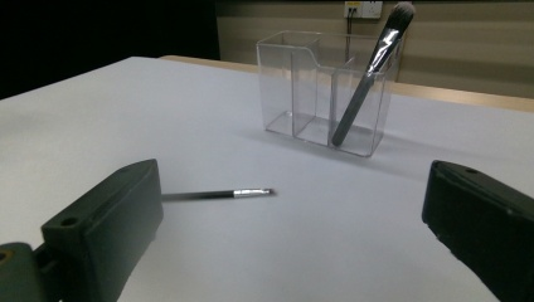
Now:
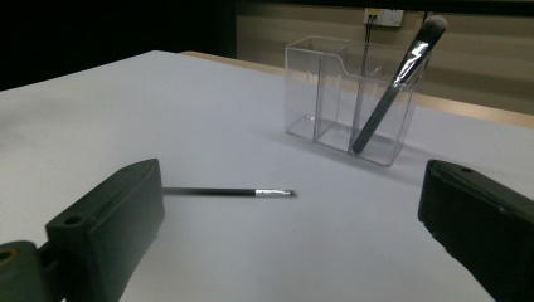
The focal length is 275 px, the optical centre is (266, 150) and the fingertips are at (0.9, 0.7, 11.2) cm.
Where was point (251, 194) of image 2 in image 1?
[231, 195]
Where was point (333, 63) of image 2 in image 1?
[304, 56]
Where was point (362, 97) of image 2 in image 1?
[336, 89]
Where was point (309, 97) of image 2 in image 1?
[285, 93]
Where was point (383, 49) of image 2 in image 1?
[355, 39]
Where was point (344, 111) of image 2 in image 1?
[323, 105]
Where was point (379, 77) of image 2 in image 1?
[353, 67]
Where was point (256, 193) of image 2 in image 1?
[234, 193]
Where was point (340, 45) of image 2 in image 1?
[312, 38]
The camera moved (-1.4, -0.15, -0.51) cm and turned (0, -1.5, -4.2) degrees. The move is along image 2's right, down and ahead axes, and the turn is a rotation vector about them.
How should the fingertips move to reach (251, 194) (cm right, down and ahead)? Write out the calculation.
In image 1: (231, 195)
Lens distortion: small
With the camera's turn undone = (231, 195) rotated by (0, 1.5, 4.2) degrees = (235, 192)
Parallax in x = 235 − 251 = -16 px
Pixels from centre = 235 − 266 = -31 px
Depth = (focal length × move right − pixels from centre × move ahead) / parallax = (275 × (-1.4) − (-31) × (-0.51)) / (-16) = (-385 − 15.81) / (-16) = -400.81 / (-16) = 25.1 cm
Right of the camera = (x − centre x) × depth / focal length = (251 − 266) × 25.1 / 275 = -1.4 cm
Down from the camera = (y − centre y) × depth / focal length = (194 − 150) × 25.1 / 275 = 4.0 cm
From the fingertips = (right, down, depth) − fingertips = (-1.4, 4.0, 25.1) − (0.9, 0.7, 11.2) = (-2.3, 3.3, 13.9) cm
Would the fingertips close on that exact spot? no
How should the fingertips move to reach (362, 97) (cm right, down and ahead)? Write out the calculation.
In image 1: (336, 89)
Lens distortion: small
With the camera's turn undone = (336, 89) rotated by (0, 1.5, 4.2) degrees = (348, 94)
Parallax in x = 348 − 362 = -14 px
Pixels from centre = 348 − 266 = 82 px
Depth = (focal length × move right − pixels from centre × move ahead) / parallax = (275 × (-1.4) − 82 × (-0.51)) / (-14) = (-385 − (-41.82)) / (-14) = -343.18 / (-14) = 24.5 cm
Right of the camera = (x − centre x) × depth / focal length = (362 − 266) × 24.5 / 275 = 8.6 cm
Down from the camera = (y − centre y) × depth / focal length = (97 − 150) × 24.5 / 275 = -4.7 cm
From the fingertips = (right, down, depth) − fingertips = (8.6, -4.7, 24.5) − (0.9, 0.7, 11.2) = (7.7, -5.4, 13.3) cm
Would the fingertips close on that exact spot? no
